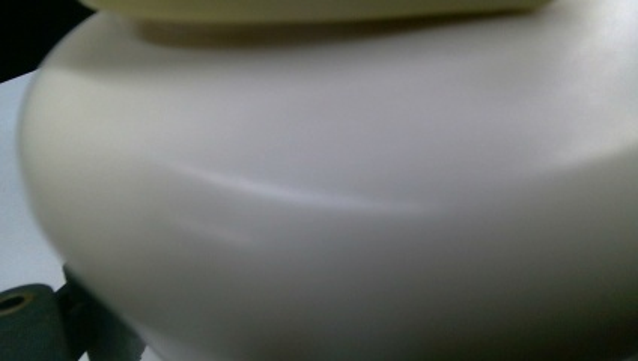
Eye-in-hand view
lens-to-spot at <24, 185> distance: 19.8 centimeters.
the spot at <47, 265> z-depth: 15.3 centimeters.
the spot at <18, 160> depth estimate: 22.0 centimeters.
